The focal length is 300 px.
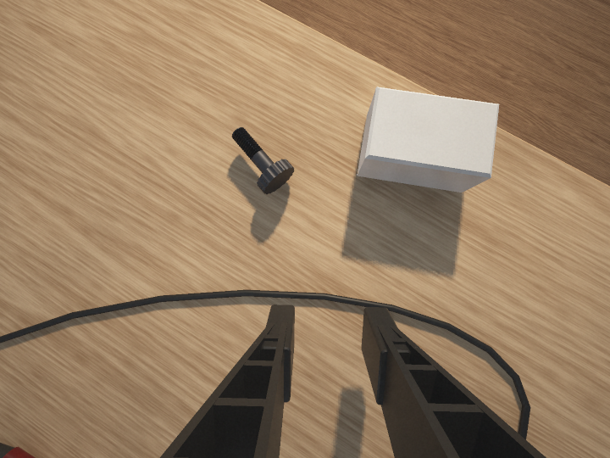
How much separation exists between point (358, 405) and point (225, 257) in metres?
0.096

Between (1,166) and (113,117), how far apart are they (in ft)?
0.218

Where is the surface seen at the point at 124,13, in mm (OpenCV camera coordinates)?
(-104, -124, 170)

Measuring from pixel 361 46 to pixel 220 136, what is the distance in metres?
0.928

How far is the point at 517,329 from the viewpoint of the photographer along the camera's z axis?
0.466ft

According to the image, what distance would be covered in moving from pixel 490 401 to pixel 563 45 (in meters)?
1.185

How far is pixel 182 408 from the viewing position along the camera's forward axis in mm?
144

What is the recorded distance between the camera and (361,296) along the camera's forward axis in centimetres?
14.7

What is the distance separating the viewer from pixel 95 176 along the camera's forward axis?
15.9cm

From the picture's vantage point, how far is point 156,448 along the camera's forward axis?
0.142m

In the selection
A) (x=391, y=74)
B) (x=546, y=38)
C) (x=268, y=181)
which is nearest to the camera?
(x=268, y=181)

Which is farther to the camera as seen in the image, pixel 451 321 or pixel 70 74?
pixel 70 74

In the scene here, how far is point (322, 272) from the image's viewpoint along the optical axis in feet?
0.488

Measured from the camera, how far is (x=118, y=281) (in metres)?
0.152

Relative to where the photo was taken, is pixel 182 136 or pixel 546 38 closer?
pixel 182 136

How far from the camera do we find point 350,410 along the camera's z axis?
0.461 ft

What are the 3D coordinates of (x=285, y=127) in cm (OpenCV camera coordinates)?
(-1.1, -5.4, 15.9)
